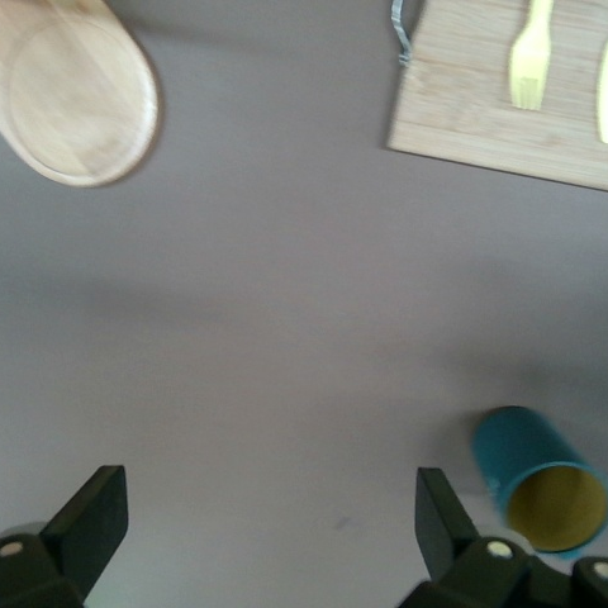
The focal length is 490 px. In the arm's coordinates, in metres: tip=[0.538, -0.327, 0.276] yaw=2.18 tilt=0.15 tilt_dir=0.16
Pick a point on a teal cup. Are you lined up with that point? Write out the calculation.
Teal cup: pixel (569, 516)
Where the gripper would land: (311, 307)
Offset right in the image ≈ 0.210 m
Offset up in the image ≈ -0.161 m
Image right, in the arm's axes = (cos(yaw), sin(yaw)) = (cos(2.18), sin(2.18)) = (-0.572, 0.820)
Image up, in the arm's axes = (-sin(yaw), cos(yaw)) = (-0.820, -0.572)
Move = offset right × image right + offset up × image up = 0.210 × (-0.572, 0.820) + (-0.161) × (-0.820, -0.572) = (0.012, 0.264) m
New position = tip + move = (0.538, -0.327) + (0.012, 0.264) = (0.550, -0.063) m
Distance to move = √(0.012² + 0.264²) = 0.264 m
Lined up (within 0.02 m)? 0.264 ≥ 0.02, so no
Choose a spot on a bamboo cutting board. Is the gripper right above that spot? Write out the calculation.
Bamboo cutting board: pixel (456, 114)
Where the gripper would land: (311, 307)
Offset right in the image ≈ 0.116 m
Offset up in the image ≈ 0.157 m
Image right, in the arm's axes = (cos(yaw), sin(yaw)) = (cos(2.18), sin(2.18)) = (-0.572, 0.820)
Image up, in the arm's axes = (-sin(yaw), cos(yaw)) = (-0.820, -0.572)
Move = offset right × image right + offset up × image up = 0.116 × (-0.572, 0.820) + 0.157 × (-0.820, -0.572) = (-0.195, 0.005) m
New position = tip + move = (0.538, -0.327) + (-0.195, 0.005) = (0.343, -0.322) m
Distance to move = √((-0.195)² + 0.005²) = 0.195 m
Lined up (within 0.02 m)? 0.195 ≥ 0.02, so no
